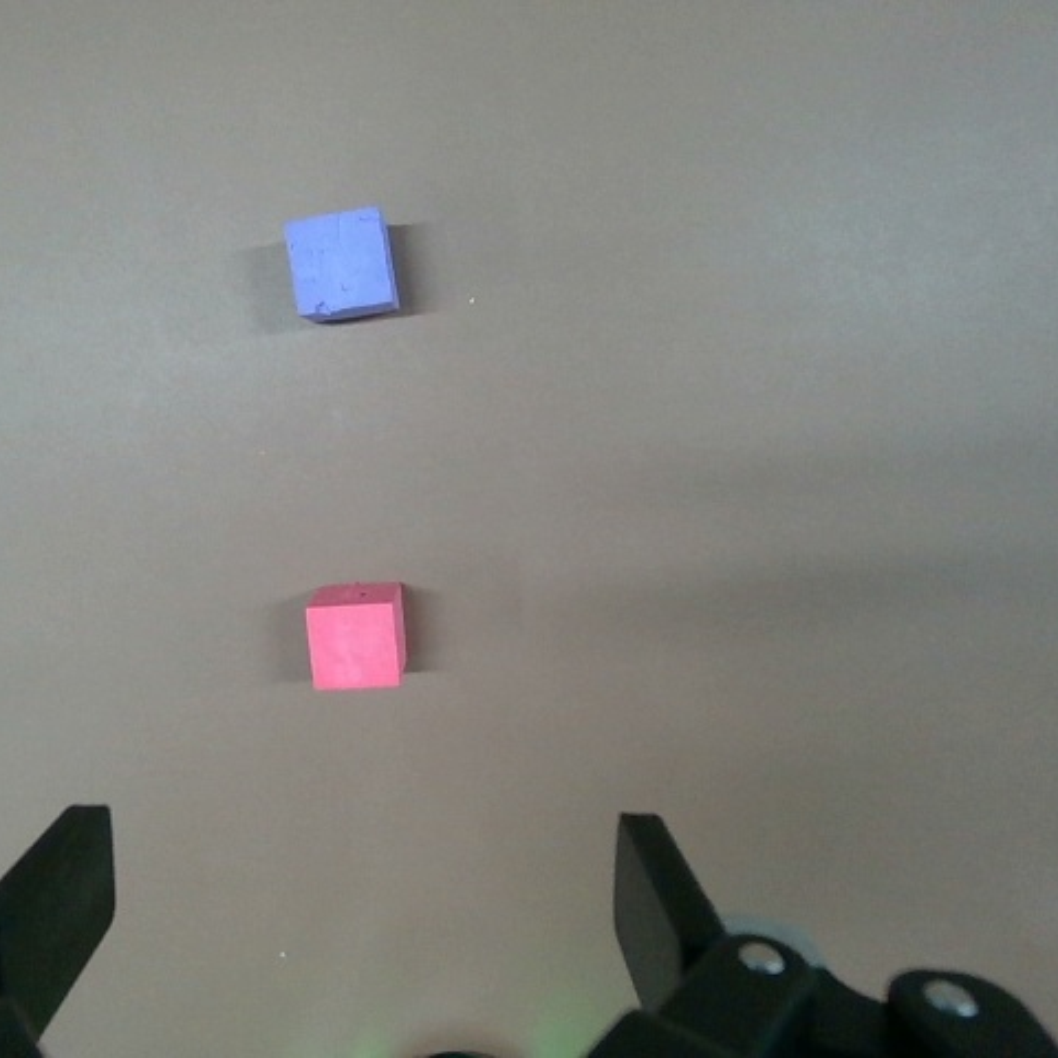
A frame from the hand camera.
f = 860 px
**Question:** Measured from the camera's view, what's the offset of the pinkish-red cube at (355,642) from the purple-blue cube at (342,265) in left/right, up/down and forward/back?
**Answer:** 5 millimeters right, then 240 millimeters down, then 40 millimeters forward

**Question:** Would a finger opening of 100 millimeters be too small for the purple-blue cube at (342,265)? Yes or no?
**Answer:** no

